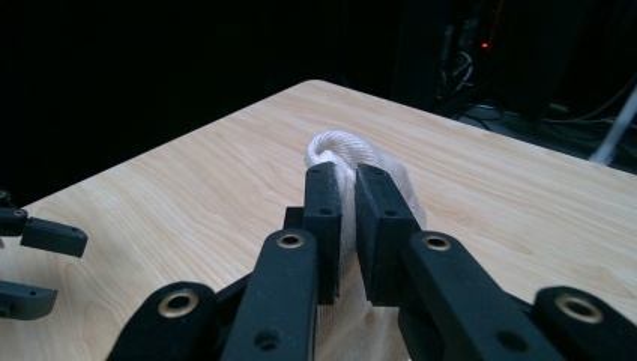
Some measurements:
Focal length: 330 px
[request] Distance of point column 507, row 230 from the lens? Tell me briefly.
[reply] Measured from the camera, point column 507, row 230 is 29.7 cm away.
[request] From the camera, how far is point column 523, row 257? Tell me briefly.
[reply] The camera sees point column 523, row 257 at a depth of 27.2 cm.
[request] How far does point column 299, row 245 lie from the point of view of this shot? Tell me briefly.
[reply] The range from the camera to point column 299, row 245 is 6.9 cm.
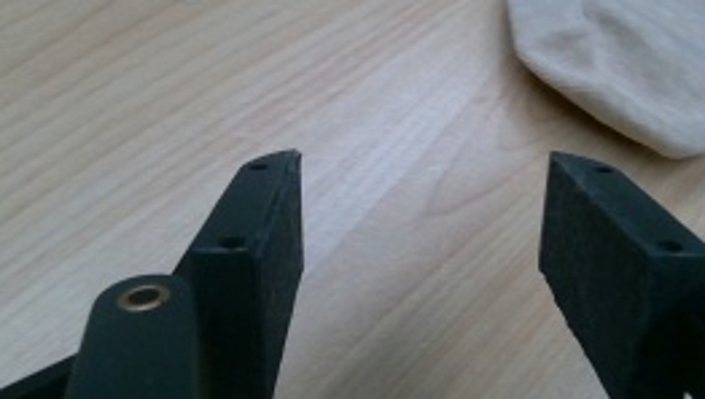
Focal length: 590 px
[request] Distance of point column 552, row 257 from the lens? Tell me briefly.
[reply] Measured from the camera, point column 552, row 257 is 9.9 cm away.
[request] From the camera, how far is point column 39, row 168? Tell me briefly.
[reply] The camera sees point column 39, row 168 at a depth of 15.9 cm.
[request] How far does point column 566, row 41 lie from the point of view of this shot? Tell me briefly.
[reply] The range from the camera to point column 566, row 41 is 18.4 cm.
